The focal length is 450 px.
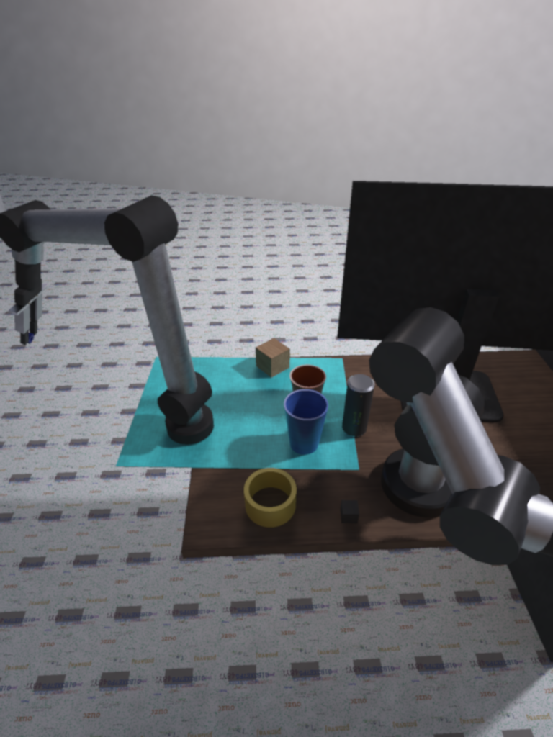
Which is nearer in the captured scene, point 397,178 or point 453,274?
point 453,274

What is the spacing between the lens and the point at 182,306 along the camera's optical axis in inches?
98.96

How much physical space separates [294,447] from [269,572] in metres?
0.631

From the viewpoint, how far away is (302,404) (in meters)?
0.918

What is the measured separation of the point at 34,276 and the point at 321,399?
0.653 meters

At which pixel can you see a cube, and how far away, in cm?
[272,357], 106.8 cm

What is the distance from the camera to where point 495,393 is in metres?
1.060

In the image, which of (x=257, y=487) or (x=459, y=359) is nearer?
(x=257, y=487)

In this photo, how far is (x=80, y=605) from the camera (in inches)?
50.31

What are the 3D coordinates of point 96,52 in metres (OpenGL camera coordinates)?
(-1.404, 2.463, -3.523)

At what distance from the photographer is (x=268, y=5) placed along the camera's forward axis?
119.15 inches

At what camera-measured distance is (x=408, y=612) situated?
1.262 m

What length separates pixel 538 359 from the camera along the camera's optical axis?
1159mm

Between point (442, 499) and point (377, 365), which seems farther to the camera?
point (442, 499)

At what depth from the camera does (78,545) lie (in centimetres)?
141.8

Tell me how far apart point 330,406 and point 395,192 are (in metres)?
0.467

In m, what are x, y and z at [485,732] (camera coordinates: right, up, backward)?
(0.487, -0.848, -1.055)

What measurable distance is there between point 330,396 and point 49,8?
410.8 centimetres
